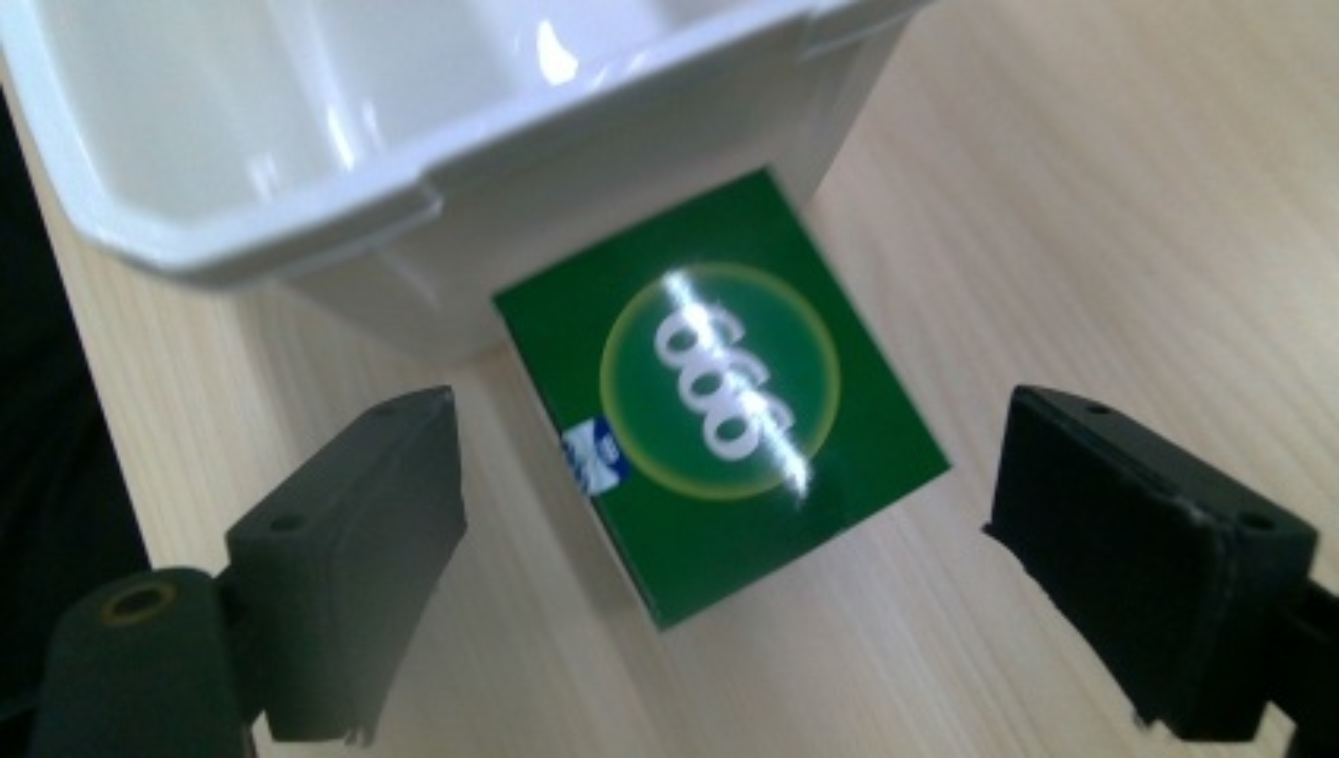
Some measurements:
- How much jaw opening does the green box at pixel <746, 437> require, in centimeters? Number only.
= 7.0
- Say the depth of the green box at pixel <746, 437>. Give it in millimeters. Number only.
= 148
